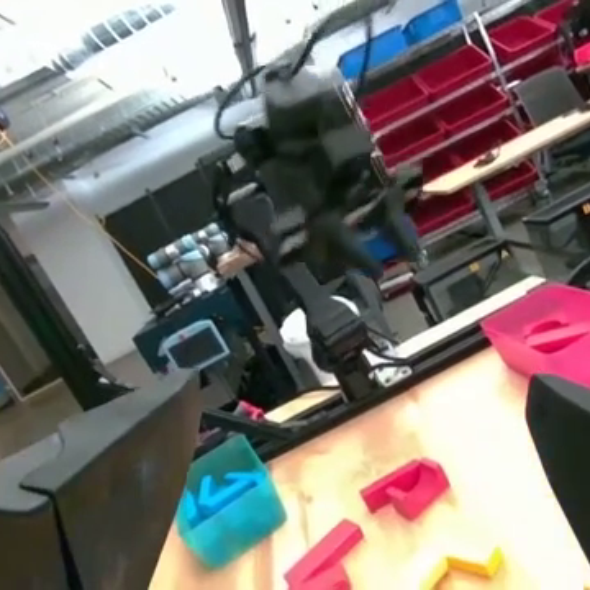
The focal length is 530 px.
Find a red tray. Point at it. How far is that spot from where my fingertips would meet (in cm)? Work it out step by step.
Where the fingertips would meet: pixel (372, 388), depth ≈ 10.9 cm
Red tray: pixel (466, 64), depth ≈ 458.2 cm
Ahead = object depth - fingertip depth = 458.2 - 10.9 = 447.3 cm
Right of the fingertips ≈ 125.6 cm
Down from the fingertips ≈ -205.3 cm
Distance = sqrt(ahead^2 + right^2 + down^2) = sqrt(447.3^2 + 125.6^2 + (-205.3)^2) = 507.9 cm
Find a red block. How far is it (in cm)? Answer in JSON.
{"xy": [323, 558], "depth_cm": 54.1}
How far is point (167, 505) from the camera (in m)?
0.09
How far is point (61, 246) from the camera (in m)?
5.21
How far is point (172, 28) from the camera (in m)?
3.97
